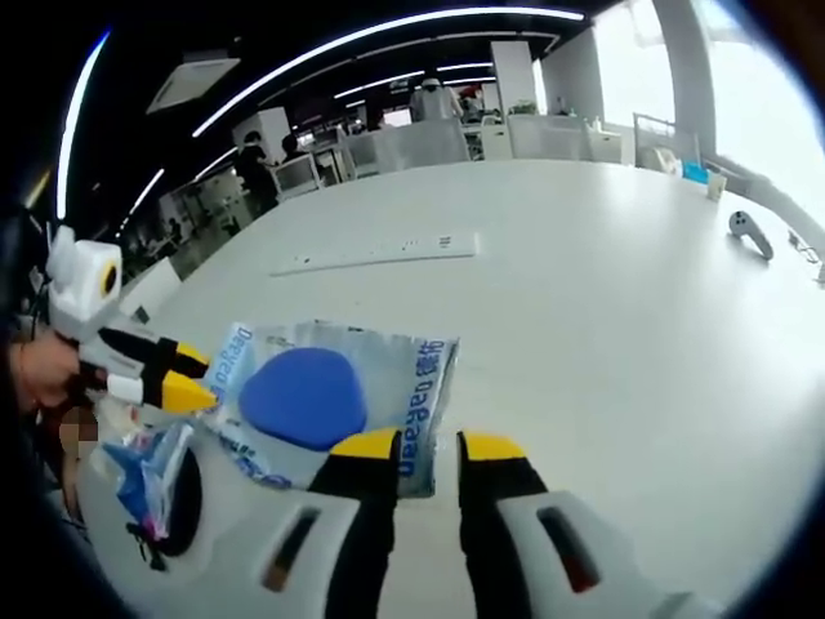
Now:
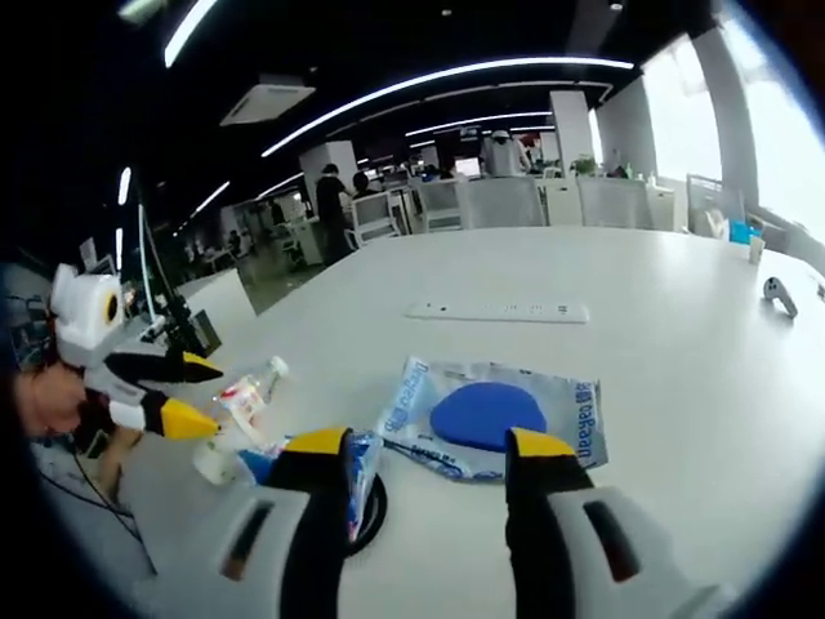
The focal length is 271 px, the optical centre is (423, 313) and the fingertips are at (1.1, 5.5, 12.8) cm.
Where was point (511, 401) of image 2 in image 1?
[327, 373]
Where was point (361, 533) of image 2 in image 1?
[168, 541]
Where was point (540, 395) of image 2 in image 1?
[370, 364]
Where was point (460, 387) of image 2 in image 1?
[275, 356]
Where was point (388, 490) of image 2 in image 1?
[203, 486]
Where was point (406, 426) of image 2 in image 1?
[220, 407]
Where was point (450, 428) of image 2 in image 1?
[257, 411]
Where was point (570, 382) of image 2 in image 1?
[414, 342]
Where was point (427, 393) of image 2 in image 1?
[246, 367]
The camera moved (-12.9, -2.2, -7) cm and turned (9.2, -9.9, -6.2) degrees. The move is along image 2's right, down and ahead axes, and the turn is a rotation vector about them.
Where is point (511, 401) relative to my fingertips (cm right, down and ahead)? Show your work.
Same point in image 1: (327, 373)
Lens distortion: too large to triangulate
Depth by eye: about 24.5 cm
Right of the camera: about 8.5 cm
Down from the camera: about 8.6 cm
From the fingertips = (right, down, depth) - fingertips = (8.5, 8.6, 24.5) - (1.1, 5.5, 12.8) = (7.4, 3.1, 11.7) cm
Between the fingers? no
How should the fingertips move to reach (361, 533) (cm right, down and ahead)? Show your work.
Same point in image 1: (168, 541)
Lens distortion: too large to triangulate
Depth by eye: about 15.7 cm
Right of the camera: about -4.9 cm
Down from the camera: about 17.4 cm
From the fingertips = (right, down, depth) - fingertips = (-4.9, 17.4, 15.7) - (1.1, 5.5, 12.8) = (-6.0, 11.9, 2.9) cm
Between the fingers? no
